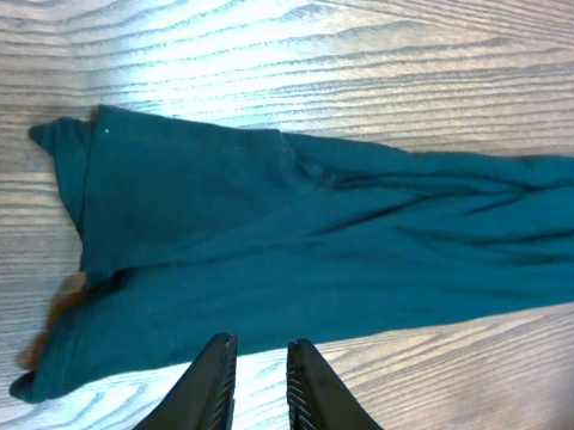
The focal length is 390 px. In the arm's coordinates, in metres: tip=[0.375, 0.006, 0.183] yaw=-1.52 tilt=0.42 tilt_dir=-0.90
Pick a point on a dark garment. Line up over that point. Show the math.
Dark garment: pixel (272, 237)
Going straight down, the gripper lands at: (172, 212)
Error right in the picture ≈ 0.071 m
Error up in the picture ≈ -0.023 m
Picture right, in the arm's axes = (cos(yaw), sin(yaw)) = (cos(-1.52), sin(-1.52)) = (0.051, -0.999)
Picture up, in the arm's axes = (-sin(yaw), cos(yaw)) = (0.999, 0.051)
Move = error right * picture right + error up * picture up = 0.071 * (0.051, -0.999) + (-0.023) * (0.999, 0.051) = (-0.019, -0.072) m
Goal = tip + move = (0.375, 0.006) + (-0.019, -0.072) = (0.356, -0.066) m
Distance to move = sqrt((-0.019)^2 + (-0.072)^2) = 0.074 m
Already lined up (within 0.02 m)? 0.074 >= 0.02, so no
